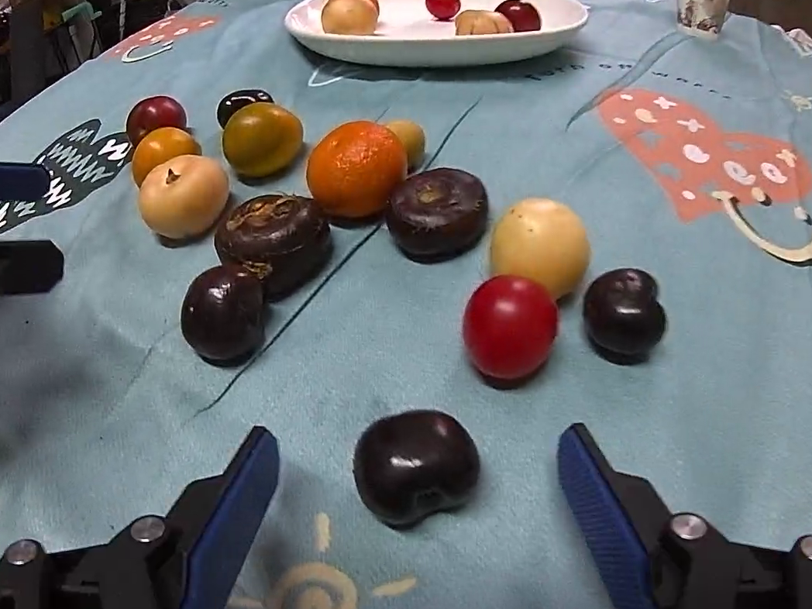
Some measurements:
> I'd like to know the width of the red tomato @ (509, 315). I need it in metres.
The width across the red tomato @ (509, 315) works out to 0.028 m.
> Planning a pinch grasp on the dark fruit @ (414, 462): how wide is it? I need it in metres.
The estimated width of the dark fruit @ (414, 462) is 0.032 m.
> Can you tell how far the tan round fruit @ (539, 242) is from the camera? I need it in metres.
The distance from the camera to the tan round fruit @ (539, 242) comes out to 0.153 m.
